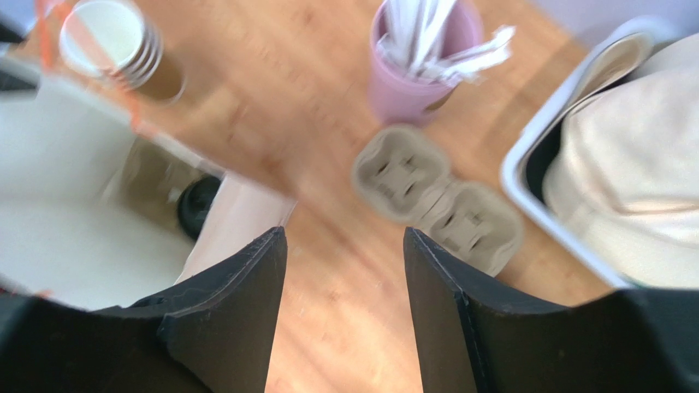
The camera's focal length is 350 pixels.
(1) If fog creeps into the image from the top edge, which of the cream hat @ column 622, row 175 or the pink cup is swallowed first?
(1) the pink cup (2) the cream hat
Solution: (1)
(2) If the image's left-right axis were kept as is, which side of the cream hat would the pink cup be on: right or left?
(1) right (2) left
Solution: (2)
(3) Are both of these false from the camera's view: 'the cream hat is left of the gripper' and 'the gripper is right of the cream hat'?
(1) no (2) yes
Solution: (2)
